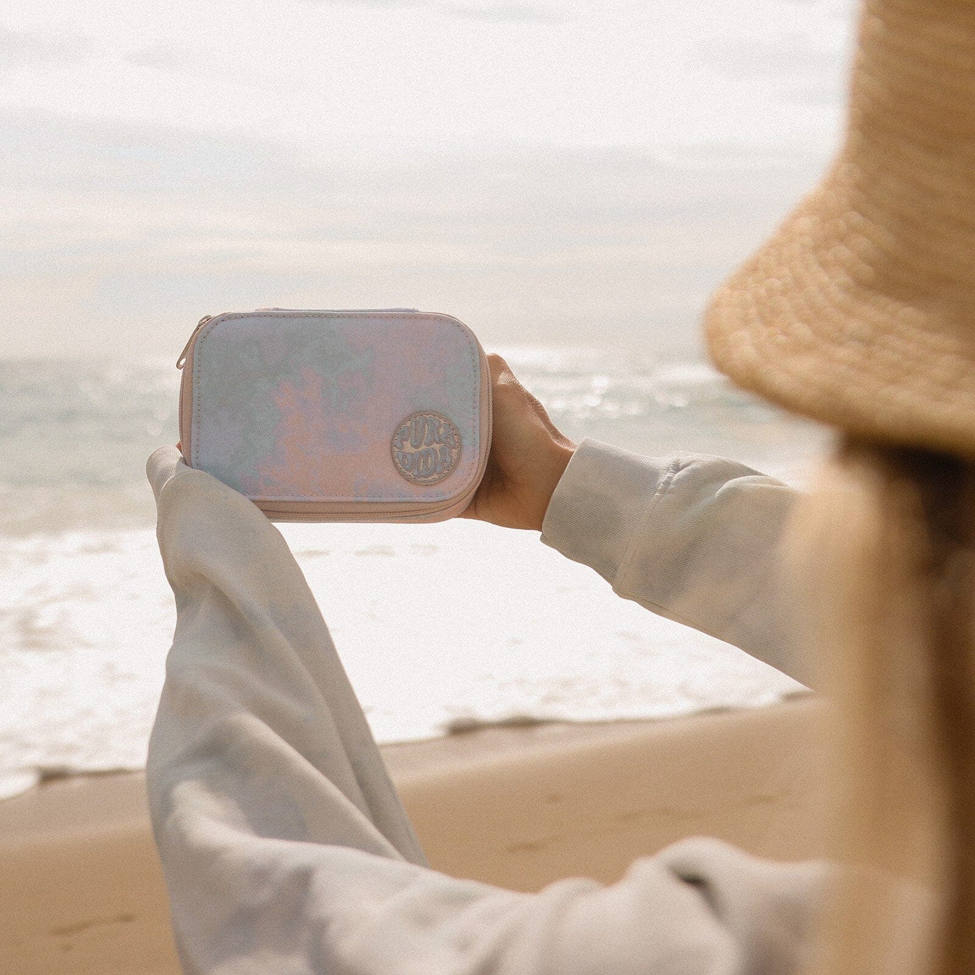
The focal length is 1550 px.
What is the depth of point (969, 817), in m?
0.643
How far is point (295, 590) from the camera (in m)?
0.893
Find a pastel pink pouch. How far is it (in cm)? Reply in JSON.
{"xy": [339, 411], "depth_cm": 106.1}
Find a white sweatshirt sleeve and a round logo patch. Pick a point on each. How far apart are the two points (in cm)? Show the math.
White sweatshirt sleeve: at (684, 542), depth ≈ 99.4 cm
Round logo patch: at (426, 448), depth ≈ 107.7 cm
Difference across the image ≈ 18.0 cm
Depth difference = 107.7 − 99.4 = 8.3 cm
Total distance = √(difference across the image² + depth difference²) = √(18.0² + 8.3²) = 19.8 cm
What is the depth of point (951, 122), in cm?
62.1
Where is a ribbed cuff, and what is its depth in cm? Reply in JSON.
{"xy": [602, 504], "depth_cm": 103.0}
